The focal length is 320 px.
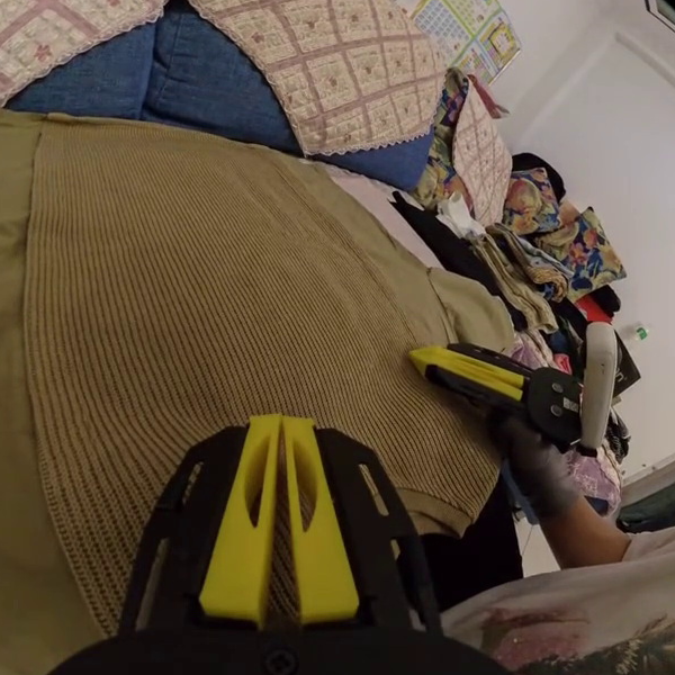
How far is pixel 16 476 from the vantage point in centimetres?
13.0

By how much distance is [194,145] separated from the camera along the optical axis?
691 mm

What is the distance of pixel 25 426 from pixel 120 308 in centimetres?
16.7

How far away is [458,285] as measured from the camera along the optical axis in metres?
0.947

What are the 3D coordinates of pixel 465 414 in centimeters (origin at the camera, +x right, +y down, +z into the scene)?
(22.8, 12.4, 53.2)

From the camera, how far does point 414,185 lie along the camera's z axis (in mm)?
1664

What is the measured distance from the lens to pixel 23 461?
139 millimetres

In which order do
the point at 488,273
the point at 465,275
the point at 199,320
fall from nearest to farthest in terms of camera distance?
1. the point at 199,320
2. the point at 465,275
3. the point at 488,273

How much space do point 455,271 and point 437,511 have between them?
95.9 cm

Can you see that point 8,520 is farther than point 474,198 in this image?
No

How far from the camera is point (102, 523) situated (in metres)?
0.137

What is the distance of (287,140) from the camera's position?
3.172ft

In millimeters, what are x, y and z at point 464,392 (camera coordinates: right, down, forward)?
(212, 81, 510)

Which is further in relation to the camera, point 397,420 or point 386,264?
point 386,264

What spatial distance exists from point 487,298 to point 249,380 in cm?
99.0

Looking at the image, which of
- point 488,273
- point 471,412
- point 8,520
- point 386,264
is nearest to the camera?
point 8,520

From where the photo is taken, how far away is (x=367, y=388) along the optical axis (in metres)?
0.461

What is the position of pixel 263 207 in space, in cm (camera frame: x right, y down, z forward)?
(-14.1, -27.3, 63.4)

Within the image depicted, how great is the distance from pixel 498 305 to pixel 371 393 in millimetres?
1027

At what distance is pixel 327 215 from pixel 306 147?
0.455 metres

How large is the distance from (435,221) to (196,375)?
55.07 inches

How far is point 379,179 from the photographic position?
4.646 ft

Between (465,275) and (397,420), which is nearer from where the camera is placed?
(397,420)
